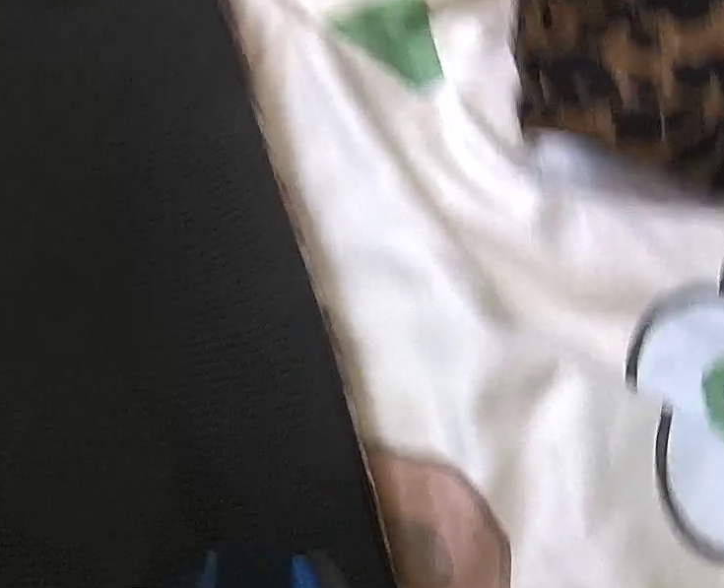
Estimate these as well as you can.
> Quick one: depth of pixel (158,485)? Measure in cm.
21.4 cm
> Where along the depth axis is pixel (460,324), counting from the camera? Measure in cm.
22.7 cm
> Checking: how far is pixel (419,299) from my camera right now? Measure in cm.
23.4 cm
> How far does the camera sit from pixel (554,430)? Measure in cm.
21.2 cm
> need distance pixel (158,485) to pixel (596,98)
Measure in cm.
18.8 cm
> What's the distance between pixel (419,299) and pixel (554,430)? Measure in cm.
5.9 cm
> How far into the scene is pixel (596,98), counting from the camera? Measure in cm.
23.0 cm
